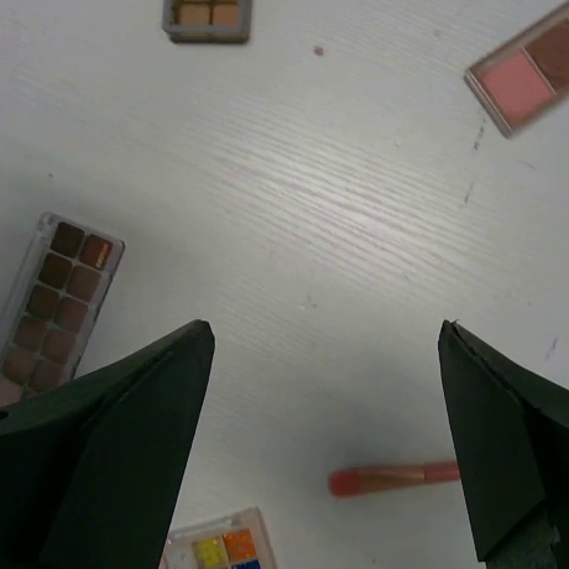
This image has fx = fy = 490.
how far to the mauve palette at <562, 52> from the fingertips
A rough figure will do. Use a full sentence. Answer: The Euclidean distance from the gripper fingertips to the mauve palette at <562, 52> is 24 cm.
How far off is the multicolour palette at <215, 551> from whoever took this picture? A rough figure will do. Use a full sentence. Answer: The distance between the lens and the multicolour palette at <215, 551> is 29 cm.
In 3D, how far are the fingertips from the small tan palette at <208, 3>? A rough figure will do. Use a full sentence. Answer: The Euclidean distance from the gripper fingertips to the small tan palette at <208, 3> is 25 cm.
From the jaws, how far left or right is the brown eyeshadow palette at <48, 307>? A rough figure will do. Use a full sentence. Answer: The lateral offset of the brown eyeshadow palette at <48, 307> from the gripper fingertips is 18 cm left.
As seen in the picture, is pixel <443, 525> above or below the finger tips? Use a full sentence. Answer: Pixel <443, 525> appears below the finger tips in the picture.
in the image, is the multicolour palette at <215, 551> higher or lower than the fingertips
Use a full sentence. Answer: The multicolour palette at <215, 551> is lower in the image.
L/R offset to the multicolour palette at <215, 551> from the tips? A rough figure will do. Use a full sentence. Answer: With respect to the gripper tips, the lateral displacement of the multicolour palette at <215, 551> is 7 cm left.
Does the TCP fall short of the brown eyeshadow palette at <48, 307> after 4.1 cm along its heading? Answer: yes
